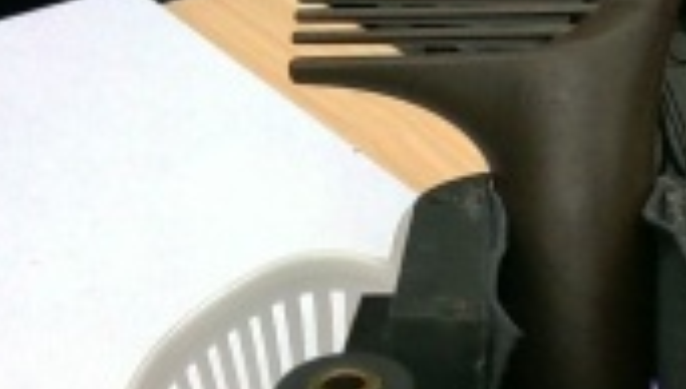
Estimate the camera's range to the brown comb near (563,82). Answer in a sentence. It's 0.089 m away.
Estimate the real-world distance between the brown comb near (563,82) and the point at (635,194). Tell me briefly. Looks like 0.014 m.
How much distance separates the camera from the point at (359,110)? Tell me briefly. Somewhere near 0.445 m.
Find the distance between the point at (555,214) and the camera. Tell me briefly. Estimated at 0.089 m.
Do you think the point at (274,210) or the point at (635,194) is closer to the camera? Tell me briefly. Going with the point at (635,194).
